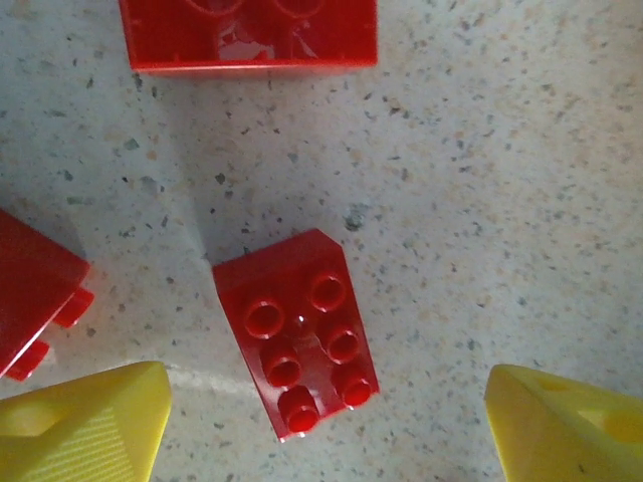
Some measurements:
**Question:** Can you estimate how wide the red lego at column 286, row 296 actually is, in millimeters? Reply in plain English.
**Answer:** It's about 30 millimetres across.

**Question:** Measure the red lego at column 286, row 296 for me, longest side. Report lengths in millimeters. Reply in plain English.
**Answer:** I make the red lego at column 286, row 296 about 49 millimetres.

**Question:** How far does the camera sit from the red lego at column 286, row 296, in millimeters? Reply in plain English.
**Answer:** Roughly 93 millimetres.

